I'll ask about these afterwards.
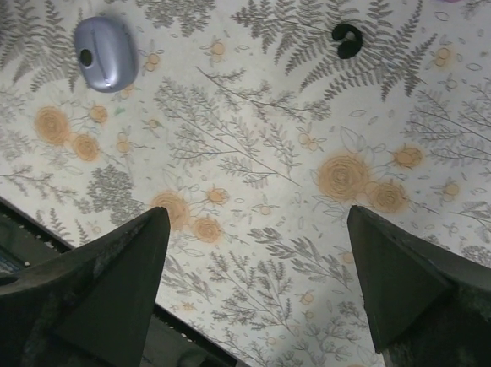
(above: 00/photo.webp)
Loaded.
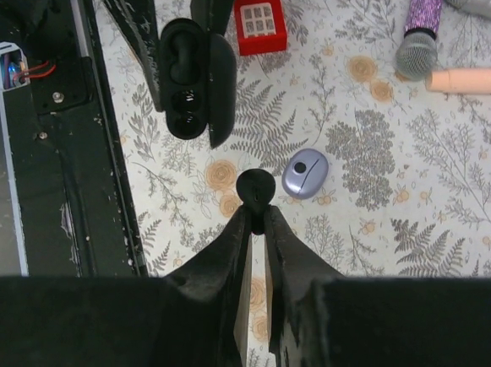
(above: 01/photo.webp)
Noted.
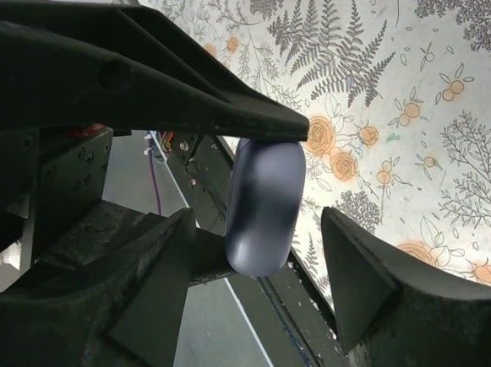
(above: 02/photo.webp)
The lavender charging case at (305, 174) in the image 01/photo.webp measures 4.7cm across.
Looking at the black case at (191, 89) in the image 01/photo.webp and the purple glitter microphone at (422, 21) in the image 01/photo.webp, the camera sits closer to the black case.
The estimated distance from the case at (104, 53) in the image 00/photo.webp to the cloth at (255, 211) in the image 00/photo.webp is 19.0cm.
